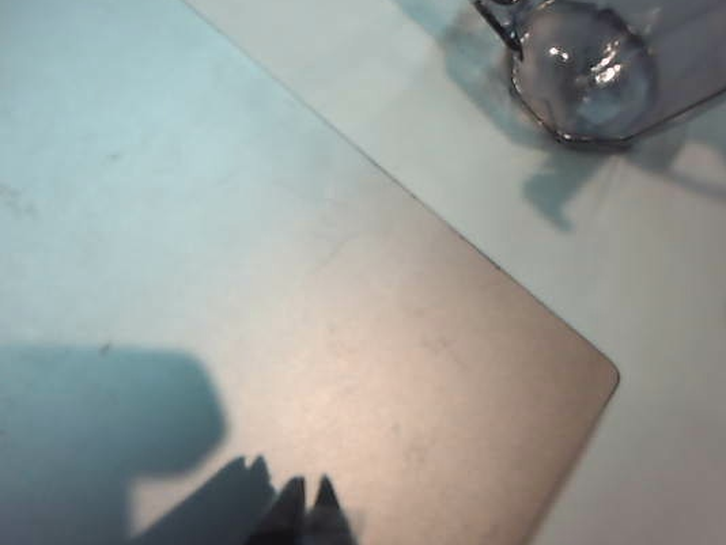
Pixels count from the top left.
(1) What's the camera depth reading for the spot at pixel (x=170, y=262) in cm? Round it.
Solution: 16 centimetres
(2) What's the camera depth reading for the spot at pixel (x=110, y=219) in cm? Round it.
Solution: 16 centimetres
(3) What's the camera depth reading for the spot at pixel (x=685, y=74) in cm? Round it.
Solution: 17 centimetres
